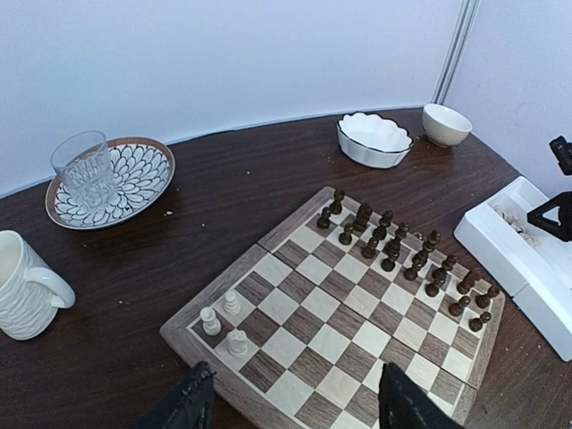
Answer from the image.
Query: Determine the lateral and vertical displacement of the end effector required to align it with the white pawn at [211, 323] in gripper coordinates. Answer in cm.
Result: left: 7.6cm and down: 9.8cm
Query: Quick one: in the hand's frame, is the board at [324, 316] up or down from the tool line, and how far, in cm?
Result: down: 11.2cm
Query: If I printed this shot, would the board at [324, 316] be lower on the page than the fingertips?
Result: no
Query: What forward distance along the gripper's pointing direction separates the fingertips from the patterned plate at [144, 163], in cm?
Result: approx. 37.2cm
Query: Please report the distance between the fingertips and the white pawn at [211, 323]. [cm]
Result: approx. 17.9cm
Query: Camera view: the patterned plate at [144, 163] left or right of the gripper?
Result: left
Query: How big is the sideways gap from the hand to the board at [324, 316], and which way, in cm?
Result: right: 2.7cm
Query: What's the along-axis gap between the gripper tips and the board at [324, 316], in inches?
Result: approx. 6.2in
